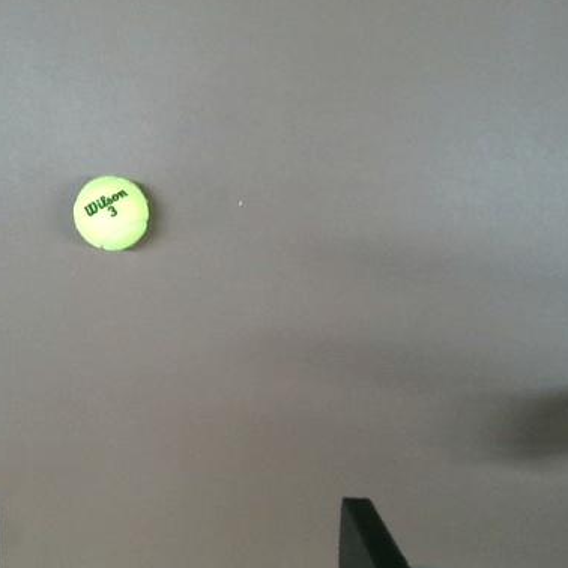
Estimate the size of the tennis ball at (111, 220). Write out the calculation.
Physical size ≈ 6.6 cm
Endpoints: (111, 176), (111, 250)
Size in pixels = 250 − 176 = 74 px
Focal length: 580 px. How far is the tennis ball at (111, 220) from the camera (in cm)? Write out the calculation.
Distance from the camera = focal length × physical size / size in pixels = 580 × 6.6 / 74 = 51.7 cm
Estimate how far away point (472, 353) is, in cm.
60.4
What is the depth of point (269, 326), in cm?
60.1
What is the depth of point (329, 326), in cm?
60.0
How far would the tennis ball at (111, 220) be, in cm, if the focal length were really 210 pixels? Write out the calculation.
Distance from the camera = focal length × physical size / size in pixels = 210 × 6.6 / 74 = 18.7 cm
